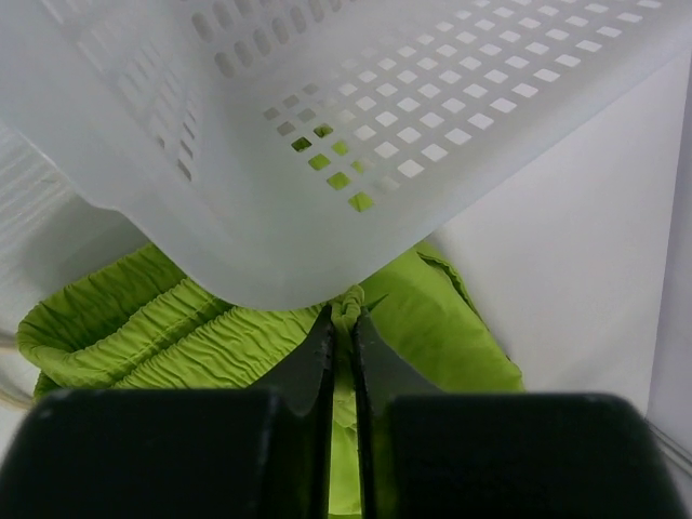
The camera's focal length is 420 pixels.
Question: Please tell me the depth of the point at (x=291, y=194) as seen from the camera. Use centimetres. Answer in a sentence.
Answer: From where the picture was taken, the point at (x=291, y=194) is about 16.2 centimetres away.

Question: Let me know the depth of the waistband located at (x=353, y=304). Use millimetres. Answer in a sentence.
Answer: Looking through the camera, the waistband located at (x=353, y=304) is about 137 millimetres away.

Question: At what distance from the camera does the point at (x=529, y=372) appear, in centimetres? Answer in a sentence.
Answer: From where the picture was taken, the point at (x=529, y=372) is about 45.6 centimetres away.

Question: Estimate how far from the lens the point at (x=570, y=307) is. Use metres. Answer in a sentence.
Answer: Measured from the camera, the point at (x=570, y=307) is 0.429 metres away.

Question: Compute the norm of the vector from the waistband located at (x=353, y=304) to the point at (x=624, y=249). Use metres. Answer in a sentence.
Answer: Going straight from the waistband located at (x=353, y=304) to the point at (x=624, y=249) covers 0.403 metres.

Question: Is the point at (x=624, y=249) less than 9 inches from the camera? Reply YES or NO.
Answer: NO

